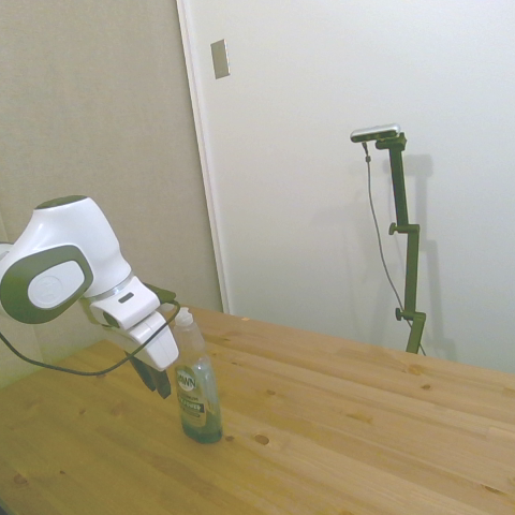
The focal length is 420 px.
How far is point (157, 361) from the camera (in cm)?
57.1
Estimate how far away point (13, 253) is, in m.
0.50
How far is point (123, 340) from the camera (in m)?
0.63
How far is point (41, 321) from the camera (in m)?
0.51
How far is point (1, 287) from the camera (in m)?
0.48
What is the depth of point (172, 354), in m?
0.58
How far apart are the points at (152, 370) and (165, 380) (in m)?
0.04
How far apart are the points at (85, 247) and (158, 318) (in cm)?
13.4
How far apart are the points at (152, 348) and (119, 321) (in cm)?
5.8
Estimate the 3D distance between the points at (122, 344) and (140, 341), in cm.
10.7
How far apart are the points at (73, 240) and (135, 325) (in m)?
0.14
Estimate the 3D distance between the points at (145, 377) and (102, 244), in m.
0.26
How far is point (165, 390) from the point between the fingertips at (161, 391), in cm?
3.3
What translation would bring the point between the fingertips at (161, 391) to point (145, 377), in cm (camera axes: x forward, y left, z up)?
-0.1, 2.7, 2.3
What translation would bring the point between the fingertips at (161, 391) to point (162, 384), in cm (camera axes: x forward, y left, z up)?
-3.7, -0.9, 2.2
